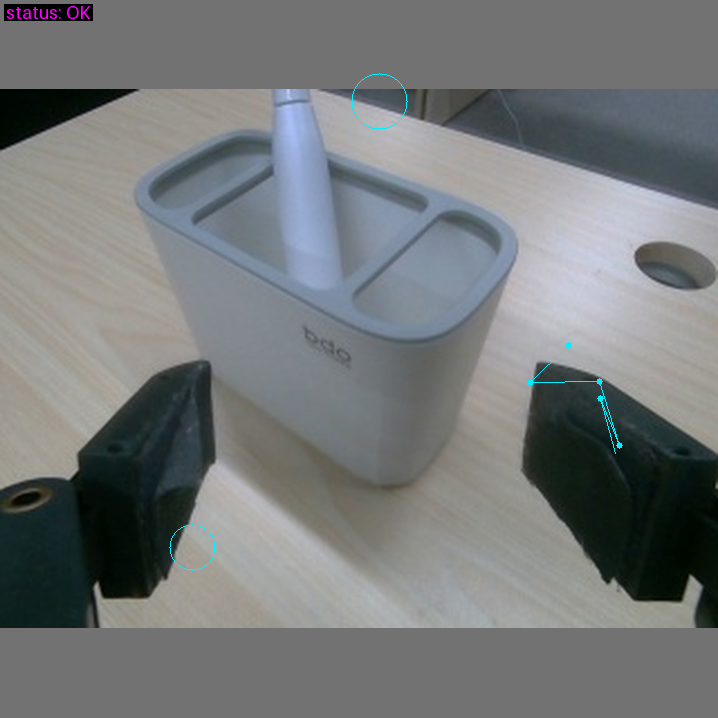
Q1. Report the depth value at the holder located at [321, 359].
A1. The camera sees the holder located at [321, 359] at a depth of 6.9 inches.

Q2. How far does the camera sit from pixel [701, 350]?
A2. Pixel [701, 350] sits 11.7 inches from the camera.

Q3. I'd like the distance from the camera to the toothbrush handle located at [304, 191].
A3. Relative to the camera, the toothbrush handle located at [304, 191] sits at a depth of 7.9 inches.

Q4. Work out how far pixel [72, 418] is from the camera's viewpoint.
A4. The camera sees pixel [72, 418] at a depth of 10.0 inches.

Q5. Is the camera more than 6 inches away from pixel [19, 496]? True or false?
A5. false

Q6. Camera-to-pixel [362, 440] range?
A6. Pixel [362, 440] appears at a camera distance of 8.1 inches.

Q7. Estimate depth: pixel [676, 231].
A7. Pixel [676, 231] has a depth from the camera of 14.4 inches.

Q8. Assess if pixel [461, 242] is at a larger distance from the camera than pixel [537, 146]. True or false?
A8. false

